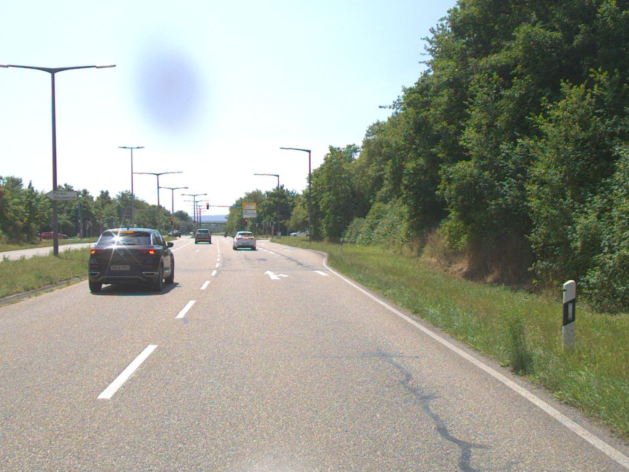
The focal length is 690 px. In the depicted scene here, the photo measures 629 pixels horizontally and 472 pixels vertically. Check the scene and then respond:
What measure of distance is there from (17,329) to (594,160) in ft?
44.6

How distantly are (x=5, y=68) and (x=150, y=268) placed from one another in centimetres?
2117

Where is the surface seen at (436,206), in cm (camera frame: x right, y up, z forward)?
(719, 167, 4120)

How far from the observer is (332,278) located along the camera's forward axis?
72.8 ft

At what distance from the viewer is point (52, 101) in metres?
32.8

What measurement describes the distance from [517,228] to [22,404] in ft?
51.4

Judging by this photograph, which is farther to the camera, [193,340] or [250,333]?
[250,333]

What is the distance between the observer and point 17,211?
76.6 meters

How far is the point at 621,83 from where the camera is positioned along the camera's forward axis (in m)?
18.9

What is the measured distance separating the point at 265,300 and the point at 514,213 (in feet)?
27.0

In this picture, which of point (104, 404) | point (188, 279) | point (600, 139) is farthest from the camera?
point (188, 279)

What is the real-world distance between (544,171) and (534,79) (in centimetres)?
368

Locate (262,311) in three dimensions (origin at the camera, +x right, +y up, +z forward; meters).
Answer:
(-0.98, -1.34, 12.91)

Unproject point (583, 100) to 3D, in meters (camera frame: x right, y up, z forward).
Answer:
(6.34, 3.06, 16.52)

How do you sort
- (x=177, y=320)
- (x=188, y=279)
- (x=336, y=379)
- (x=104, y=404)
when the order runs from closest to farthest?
(x=104, y=404), (x=336, y=379), (x=177, y=320), (x=188, y=279)

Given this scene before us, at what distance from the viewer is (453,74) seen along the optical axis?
23360mm

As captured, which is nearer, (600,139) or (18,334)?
(18,334)

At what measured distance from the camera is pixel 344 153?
256 feet

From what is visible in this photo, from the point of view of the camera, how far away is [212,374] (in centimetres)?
735

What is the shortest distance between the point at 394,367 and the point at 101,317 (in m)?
6.16

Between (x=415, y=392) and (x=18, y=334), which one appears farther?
(x=18, y=334)

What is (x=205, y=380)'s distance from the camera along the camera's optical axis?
7111 millimetres

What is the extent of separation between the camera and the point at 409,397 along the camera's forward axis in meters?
6.59
